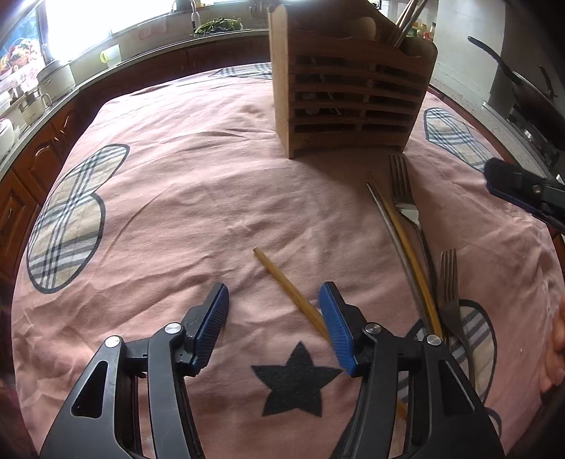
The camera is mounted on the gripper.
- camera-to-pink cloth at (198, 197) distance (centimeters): 16
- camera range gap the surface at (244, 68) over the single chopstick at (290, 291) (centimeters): 25
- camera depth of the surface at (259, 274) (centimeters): 13
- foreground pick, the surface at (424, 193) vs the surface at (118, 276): surface at (118, 276)
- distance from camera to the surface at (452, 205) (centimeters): 16
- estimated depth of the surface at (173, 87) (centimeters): 34
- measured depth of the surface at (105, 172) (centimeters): 19
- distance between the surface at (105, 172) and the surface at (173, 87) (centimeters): 28
